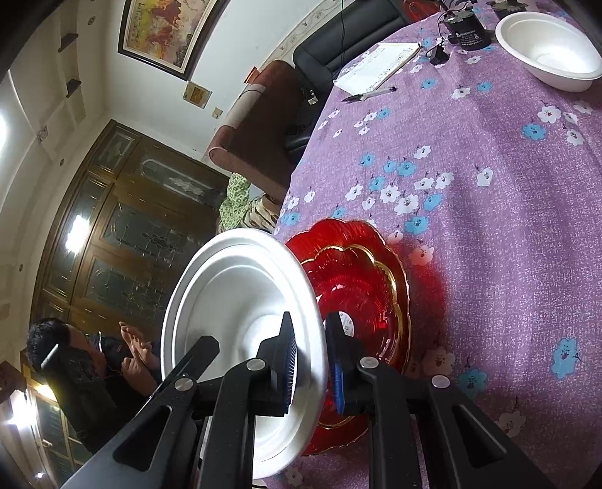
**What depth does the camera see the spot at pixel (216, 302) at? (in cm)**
17.4 centimeters

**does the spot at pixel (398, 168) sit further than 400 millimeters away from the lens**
no

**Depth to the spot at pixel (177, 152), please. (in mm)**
2826 millimeters

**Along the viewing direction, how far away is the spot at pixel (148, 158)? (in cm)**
256.5 centimeters

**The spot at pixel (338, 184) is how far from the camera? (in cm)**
30.4 centimeters

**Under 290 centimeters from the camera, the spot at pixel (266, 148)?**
yes

